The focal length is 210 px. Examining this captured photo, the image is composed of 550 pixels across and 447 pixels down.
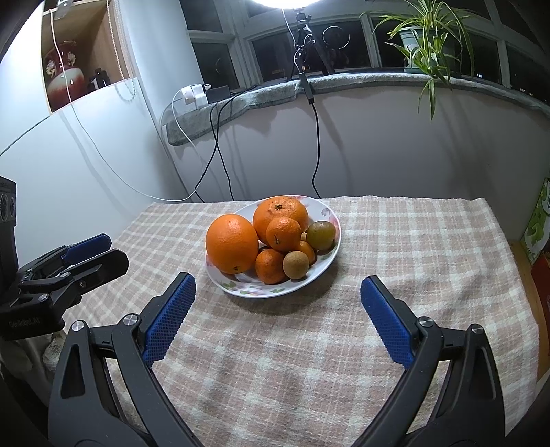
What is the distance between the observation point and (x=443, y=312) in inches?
5.85

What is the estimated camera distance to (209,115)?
48.2cm

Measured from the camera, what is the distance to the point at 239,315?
0.728ft

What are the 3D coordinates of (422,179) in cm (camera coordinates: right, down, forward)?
(34.2, -8.9, 40.7)

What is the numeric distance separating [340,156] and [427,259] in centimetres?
31.5

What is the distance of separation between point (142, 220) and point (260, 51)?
1.124 meters

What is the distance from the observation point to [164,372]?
16.8 centimetres

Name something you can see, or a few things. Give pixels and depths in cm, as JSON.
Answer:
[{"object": "checked cloth", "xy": [412, 241], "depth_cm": 23.5}, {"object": "flowered white plate", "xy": [327, 213], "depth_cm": 27.8}]

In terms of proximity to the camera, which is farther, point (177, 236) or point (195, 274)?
point (177, 236)

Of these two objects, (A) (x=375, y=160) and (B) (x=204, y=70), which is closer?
(A) (x=375, y=160)

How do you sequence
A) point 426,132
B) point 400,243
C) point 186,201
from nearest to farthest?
point 400,243
point 426,132
point 186,201

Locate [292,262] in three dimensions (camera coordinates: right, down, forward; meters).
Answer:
(0.016, 0.044, 0.205)

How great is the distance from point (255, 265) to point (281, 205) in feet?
0.263

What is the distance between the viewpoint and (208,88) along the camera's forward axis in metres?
0.519

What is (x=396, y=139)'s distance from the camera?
379mm

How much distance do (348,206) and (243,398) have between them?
298 millimetres

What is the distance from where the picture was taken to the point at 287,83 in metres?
0.388

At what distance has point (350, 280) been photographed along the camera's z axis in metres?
0.221
